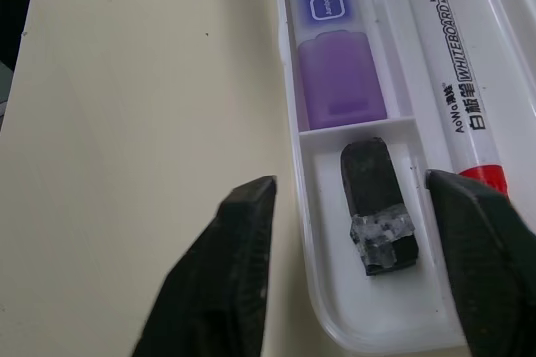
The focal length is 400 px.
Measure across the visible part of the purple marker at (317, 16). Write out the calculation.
Real size ≈ 2.4 cm
Opposite edges: (293, 21), (356, 9)
Apparent size = √((356 - 293)² + (21 - 9)²) = 64 px
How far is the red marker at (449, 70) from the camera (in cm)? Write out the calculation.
Real size ≈ 1.3 cm
Opposite edges: (430, 76), (469, 64)
Apparent size = √((469 - 430)² + (76 - 64)²) = 41 px
Depth = focal length × real size / apparent size = 400 × 1.3 / 41 = 12.7 cm
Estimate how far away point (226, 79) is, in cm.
15.2
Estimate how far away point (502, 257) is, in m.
0.07
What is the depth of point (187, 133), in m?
0.14
